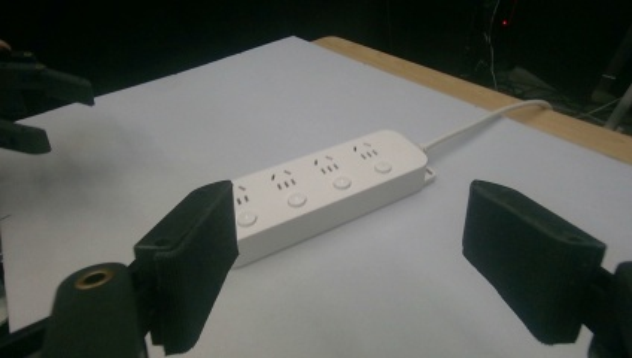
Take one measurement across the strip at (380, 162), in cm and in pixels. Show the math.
Real span ≈ 7.3 cm
Opposite edges: (369, 134), (397, 201)
Apparent span = √((397 − 369)² + (201 − 134)²) = 73 px
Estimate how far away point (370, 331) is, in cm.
21.3
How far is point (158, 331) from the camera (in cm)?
6.7
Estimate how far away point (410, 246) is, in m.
0.262
